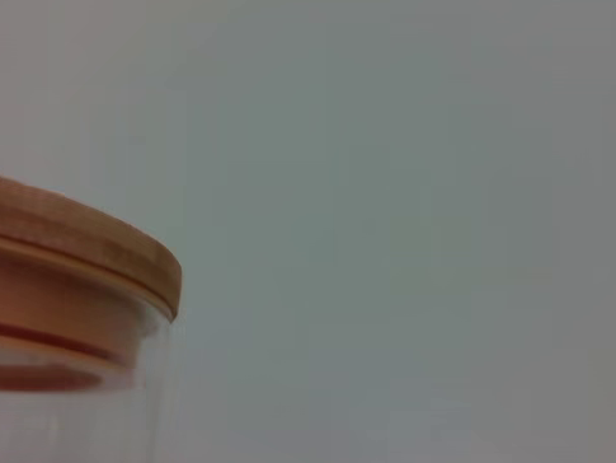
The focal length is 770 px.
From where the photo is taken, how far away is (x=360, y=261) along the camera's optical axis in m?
0.325

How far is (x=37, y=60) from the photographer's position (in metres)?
0.344

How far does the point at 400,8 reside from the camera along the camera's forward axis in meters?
0.343

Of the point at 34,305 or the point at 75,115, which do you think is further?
the point at 75,115

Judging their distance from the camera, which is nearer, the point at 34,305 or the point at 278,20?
the point at 34,305

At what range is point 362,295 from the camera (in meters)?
0.323

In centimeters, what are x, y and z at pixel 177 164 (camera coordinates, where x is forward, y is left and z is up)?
(33.7, 5.7, 2.9)

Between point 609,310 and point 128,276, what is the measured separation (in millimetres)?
200

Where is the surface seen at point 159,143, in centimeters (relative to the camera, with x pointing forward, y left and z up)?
(34.0, 6.5, 3.9)

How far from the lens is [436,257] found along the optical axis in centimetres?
32.3

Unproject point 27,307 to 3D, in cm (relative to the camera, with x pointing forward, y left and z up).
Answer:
(17.4, 6.3, -1.7)

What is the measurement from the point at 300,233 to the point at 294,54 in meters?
0.080

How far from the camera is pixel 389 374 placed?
1.039 ft

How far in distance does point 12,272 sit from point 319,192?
0.178 metres

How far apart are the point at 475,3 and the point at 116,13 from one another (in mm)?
159

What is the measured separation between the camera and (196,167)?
33.6cm

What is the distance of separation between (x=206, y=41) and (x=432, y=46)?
100 mm

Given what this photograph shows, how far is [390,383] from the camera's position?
1.038 feet

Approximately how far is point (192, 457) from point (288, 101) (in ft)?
0.515

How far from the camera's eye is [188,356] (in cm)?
32.4

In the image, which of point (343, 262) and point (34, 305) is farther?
point (343, 262)
